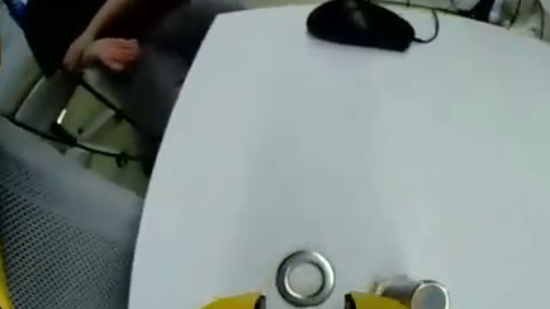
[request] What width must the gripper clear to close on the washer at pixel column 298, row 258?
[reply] 3.6cm
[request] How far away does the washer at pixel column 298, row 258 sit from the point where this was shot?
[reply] 16.5cm
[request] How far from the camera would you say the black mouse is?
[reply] 23.9cm
